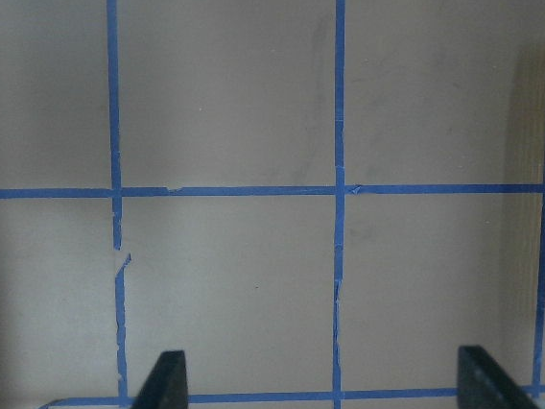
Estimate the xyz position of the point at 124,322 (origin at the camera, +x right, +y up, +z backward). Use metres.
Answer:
(-0.165, -0.131, -0.503)

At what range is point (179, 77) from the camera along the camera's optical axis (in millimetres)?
475

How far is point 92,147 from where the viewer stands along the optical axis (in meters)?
0.482

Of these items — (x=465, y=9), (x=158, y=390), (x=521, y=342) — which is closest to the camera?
(x=158, y=390)

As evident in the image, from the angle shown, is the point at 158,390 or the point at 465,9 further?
the point at 465,9

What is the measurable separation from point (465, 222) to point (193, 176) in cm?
30.8

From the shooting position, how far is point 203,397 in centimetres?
51.4

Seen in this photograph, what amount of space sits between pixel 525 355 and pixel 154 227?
45.1cm

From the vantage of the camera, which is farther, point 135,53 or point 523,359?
point 523,359

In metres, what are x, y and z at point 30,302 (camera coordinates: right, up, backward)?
(-0.266, -0.108, -0.498)

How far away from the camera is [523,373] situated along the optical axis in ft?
1.693

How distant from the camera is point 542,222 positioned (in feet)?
1.632

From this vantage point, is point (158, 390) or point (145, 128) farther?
point (145, 128)

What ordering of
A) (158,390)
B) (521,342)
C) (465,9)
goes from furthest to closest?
(521,342)
(465,9)
(158,390)

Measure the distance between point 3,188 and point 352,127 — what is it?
0.382 meters

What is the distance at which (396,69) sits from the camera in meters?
0.477

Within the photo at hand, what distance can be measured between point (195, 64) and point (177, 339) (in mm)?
302

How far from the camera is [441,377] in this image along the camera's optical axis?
51.5 centimetres

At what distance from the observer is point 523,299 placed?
19.94 inches

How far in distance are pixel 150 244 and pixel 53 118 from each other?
16.8cm

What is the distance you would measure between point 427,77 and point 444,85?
22 mm

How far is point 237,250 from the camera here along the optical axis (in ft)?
1.627

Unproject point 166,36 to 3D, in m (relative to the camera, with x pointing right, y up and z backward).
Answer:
(-0.112, 0.177, -0.471)
